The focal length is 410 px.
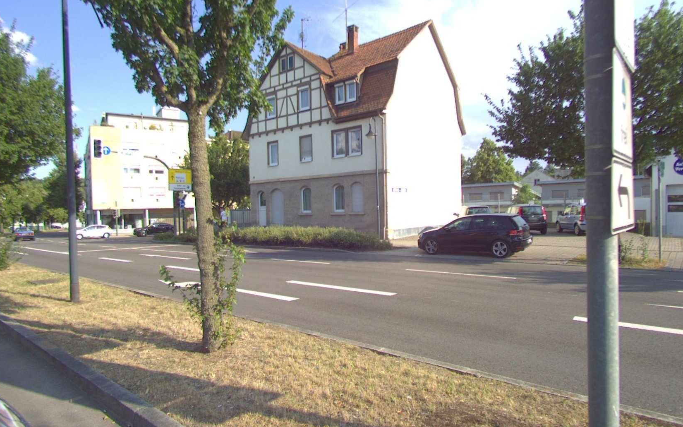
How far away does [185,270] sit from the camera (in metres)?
13.2

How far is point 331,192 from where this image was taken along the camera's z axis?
921 inches

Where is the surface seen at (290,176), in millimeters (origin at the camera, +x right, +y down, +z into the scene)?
(-3125, -2233, 25364)

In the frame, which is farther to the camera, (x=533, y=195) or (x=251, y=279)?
(x=533, y=195)

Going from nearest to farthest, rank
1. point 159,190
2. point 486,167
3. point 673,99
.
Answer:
point 673,99 < point 159,190 < point 486,167

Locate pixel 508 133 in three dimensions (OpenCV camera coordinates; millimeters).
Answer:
(5577, -2596, 13860)

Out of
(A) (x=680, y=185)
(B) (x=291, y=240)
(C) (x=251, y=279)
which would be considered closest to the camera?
(C) (x=251, y=279)

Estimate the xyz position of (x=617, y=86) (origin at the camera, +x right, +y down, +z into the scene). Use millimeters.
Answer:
(1289, -578, 1937)

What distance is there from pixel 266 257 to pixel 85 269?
6.62 meters

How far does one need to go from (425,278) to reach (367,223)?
11590 mm

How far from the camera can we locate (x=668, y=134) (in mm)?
11795

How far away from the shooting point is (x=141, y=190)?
52380 mm

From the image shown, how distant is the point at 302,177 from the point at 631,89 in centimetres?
2325

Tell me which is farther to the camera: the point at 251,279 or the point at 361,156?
the point at 361,156

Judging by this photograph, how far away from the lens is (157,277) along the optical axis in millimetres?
11376

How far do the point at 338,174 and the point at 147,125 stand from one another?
4184cm

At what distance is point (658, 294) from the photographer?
7659mm

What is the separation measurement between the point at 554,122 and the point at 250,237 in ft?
51.7

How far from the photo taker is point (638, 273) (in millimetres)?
10558

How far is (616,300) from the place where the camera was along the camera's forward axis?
727 cm

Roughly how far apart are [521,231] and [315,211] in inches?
505

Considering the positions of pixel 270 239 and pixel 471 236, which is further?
pixel 270 239

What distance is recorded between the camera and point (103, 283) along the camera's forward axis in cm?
1051
